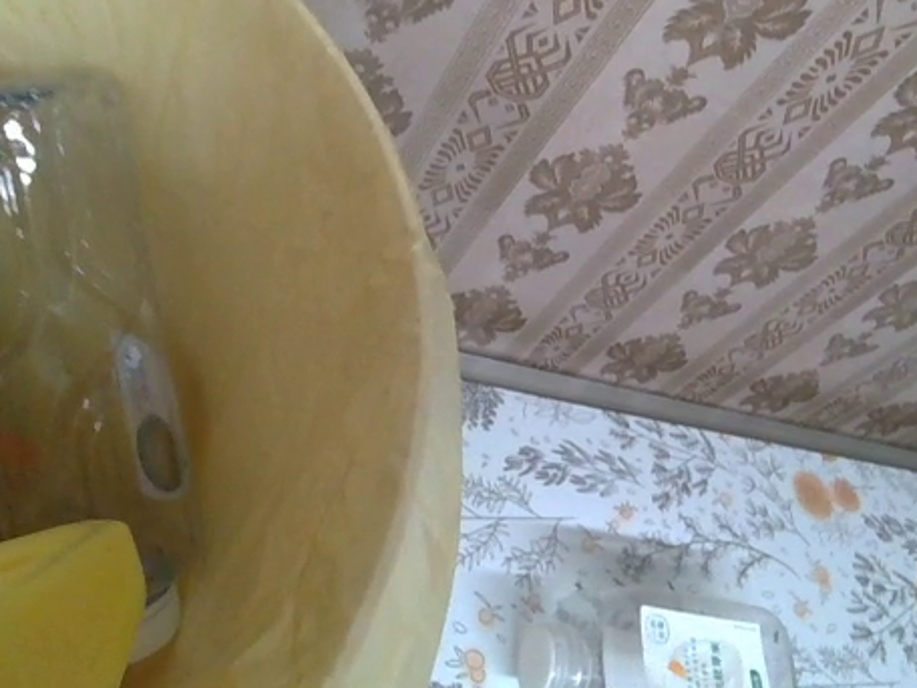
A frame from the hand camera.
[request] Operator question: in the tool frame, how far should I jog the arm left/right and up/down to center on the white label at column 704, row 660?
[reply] It's 10.3 centimeters right and 31.2 centimeters down.
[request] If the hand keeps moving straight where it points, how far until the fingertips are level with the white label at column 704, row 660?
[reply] 22.4 centimeters or so.
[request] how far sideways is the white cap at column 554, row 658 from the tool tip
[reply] Should be 1.8 centimeters right.
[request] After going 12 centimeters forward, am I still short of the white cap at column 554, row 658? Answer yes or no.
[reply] yes
